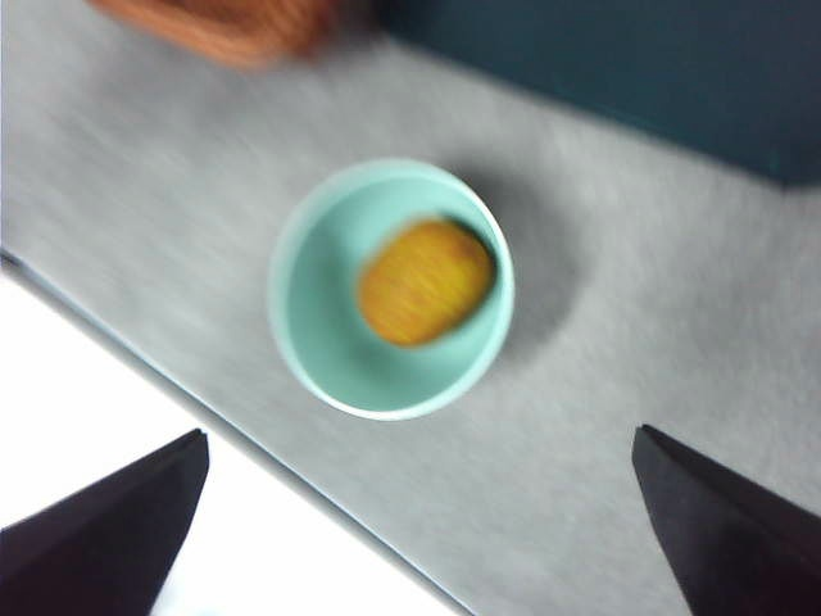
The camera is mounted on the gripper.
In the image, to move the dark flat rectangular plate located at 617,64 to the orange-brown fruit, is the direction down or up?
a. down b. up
a. down
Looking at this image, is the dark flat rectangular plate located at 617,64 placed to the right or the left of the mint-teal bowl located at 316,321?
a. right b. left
a. right
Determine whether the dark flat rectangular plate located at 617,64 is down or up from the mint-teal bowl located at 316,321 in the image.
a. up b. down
a. up
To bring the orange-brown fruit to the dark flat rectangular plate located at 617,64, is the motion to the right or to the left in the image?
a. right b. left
a. right
